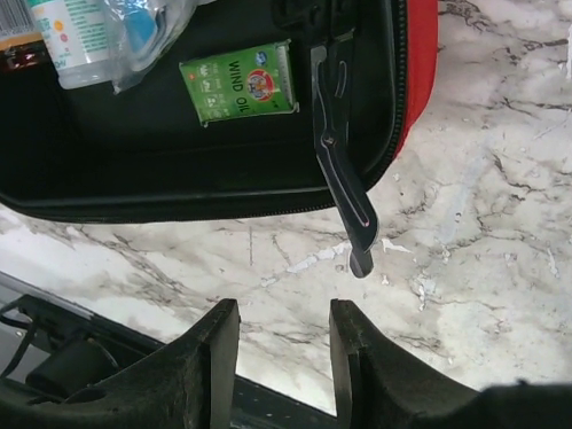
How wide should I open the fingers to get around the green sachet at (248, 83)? 1.2 in
